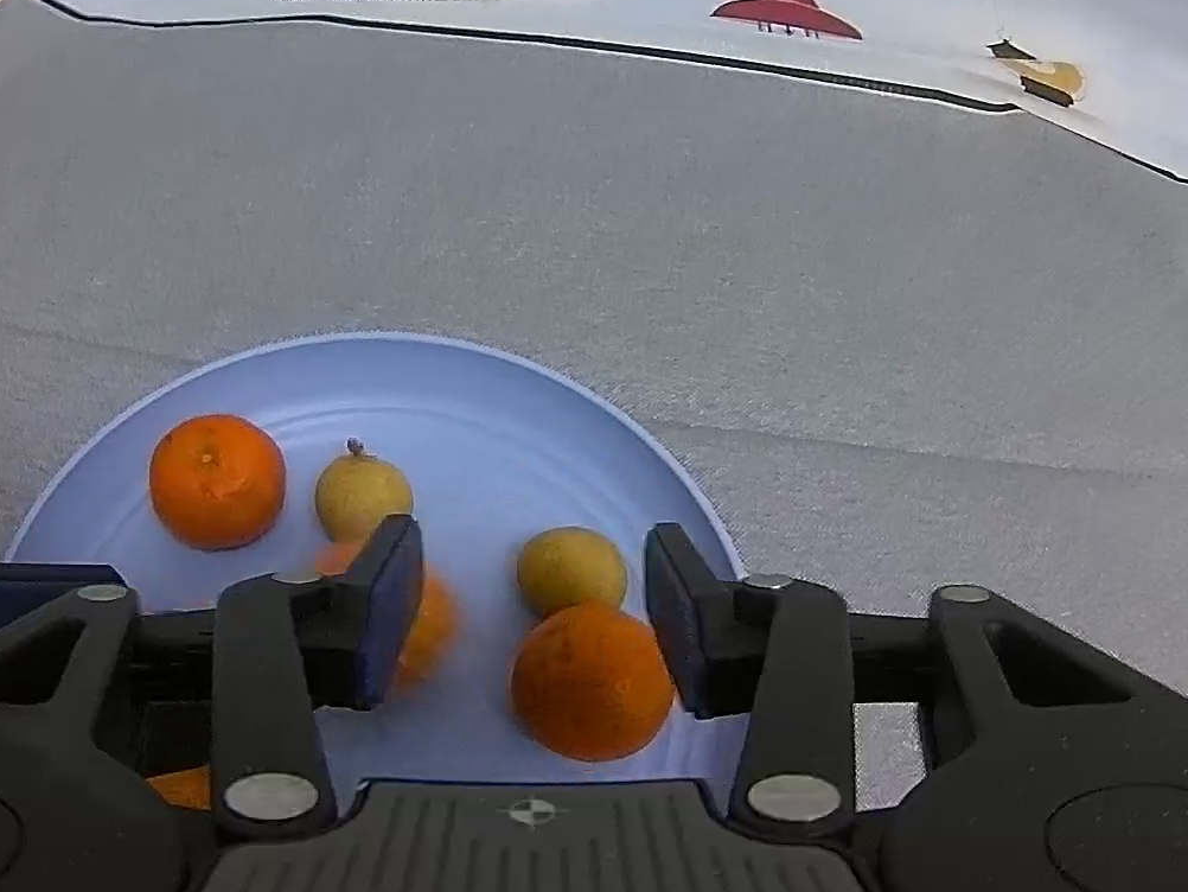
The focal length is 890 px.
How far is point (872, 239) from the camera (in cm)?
33.0
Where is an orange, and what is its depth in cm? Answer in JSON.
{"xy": [592, 695], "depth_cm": 18.6}
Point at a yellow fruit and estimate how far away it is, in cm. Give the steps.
Location: (566, 566)
Edge pixels: (516, 577), (623, 563)
Apparent size = sqrt((623 - 516)**2 + (577 - 563)**2) = 108 px
Real size ~ 2.8 cm
Distance = focal length * real size / apparent size = 890 * 2.8 / 108 = 23.1 cm
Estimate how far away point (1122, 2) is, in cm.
42.8
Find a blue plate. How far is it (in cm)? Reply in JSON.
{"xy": [499, 444], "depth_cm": 25.7}
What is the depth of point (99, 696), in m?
0.07
